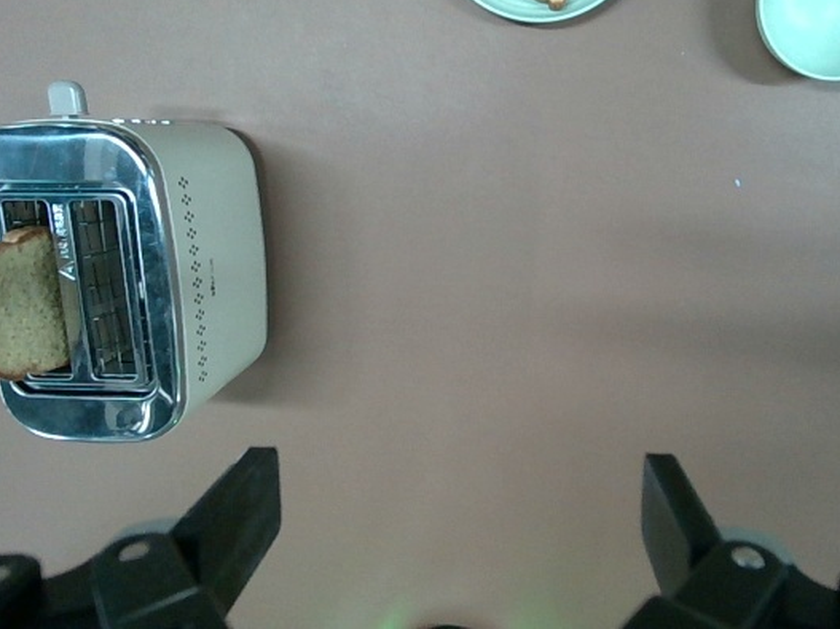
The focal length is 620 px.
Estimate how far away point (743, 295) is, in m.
0.61
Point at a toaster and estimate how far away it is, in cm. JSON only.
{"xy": [193, 279], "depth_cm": 48.9}
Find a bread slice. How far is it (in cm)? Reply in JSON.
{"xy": [26, 319], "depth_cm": 44.9}
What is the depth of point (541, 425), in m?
0.65
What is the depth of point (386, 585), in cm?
70.2
